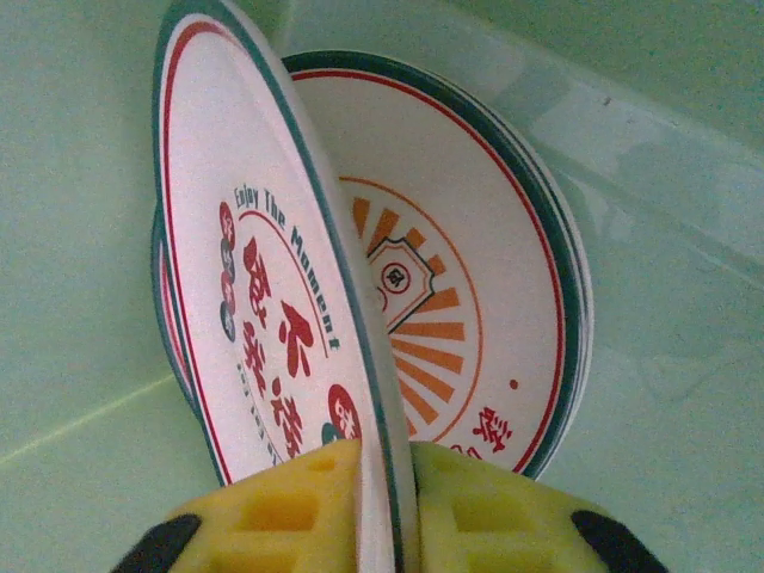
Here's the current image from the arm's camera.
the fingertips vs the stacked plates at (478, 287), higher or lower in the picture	lower
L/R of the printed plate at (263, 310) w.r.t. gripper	left
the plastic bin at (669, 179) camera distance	0.14m
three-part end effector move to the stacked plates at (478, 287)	right: 0.03m; up: 0.01m; forward: 0.06m
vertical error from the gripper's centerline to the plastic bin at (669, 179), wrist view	up: 0.04m
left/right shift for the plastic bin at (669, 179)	right: 0.09m
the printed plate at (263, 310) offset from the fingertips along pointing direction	0.06m
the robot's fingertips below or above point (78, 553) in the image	above
